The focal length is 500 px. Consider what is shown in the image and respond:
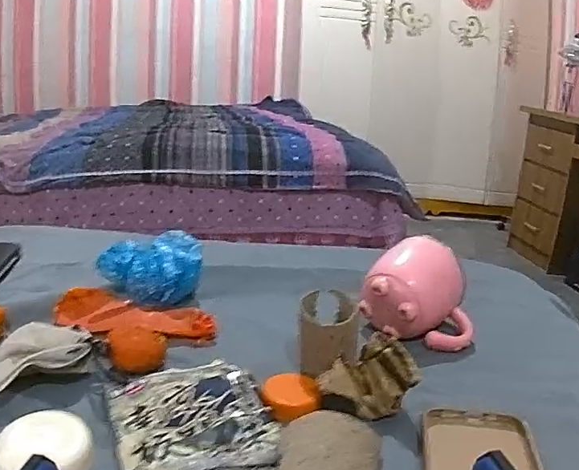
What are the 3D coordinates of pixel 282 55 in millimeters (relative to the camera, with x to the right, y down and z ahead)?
(-36, -1168, 3068)

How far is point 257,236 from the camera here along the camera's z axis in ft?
4.220

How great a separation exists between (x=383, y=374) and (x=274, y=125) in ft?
4.300

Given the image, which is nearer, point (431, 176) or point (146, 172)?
point (146, 172)

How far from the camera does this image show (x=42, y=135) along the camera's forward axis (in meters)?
1.492

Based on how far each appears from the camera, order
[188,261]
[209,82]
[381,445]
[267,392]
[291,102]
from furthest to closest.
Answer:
[209,82]
[291,102]
[188,261]
[267,392]
[381,445]

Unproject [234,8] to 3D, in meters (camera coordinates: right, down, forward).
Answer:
(-0.330, -1.462, 2.923)

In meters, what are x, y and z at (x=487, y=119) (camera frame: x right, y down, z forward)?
(1.181, -0.719, 2.757)

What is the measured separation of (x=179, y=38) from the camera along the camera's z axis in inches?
115.33

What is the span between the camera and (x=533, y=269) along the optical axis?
2.100 metres

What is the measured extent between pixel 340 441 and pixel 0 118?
9.844 feet

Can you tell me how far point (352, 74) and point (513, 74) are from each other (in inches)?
40.50

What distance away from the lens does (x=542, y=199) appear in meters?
2.134

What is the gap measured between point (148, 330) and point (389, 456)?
0.189 metres

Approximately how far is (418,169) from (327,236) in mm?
1684

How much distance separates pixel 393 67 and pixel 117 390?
2619mm

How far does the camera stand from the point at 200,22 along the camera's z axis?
2.917m

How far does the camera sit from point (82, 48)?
282.8 centimetres

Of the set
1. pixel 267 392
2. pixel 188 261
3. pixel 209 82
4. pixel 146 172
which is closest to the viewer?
pixel 267 392

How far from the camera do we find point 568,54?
6.698 ft

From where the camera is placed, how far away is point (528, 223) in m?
2.254

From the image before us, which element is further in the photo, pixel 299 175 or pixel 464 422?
pixel 299 175
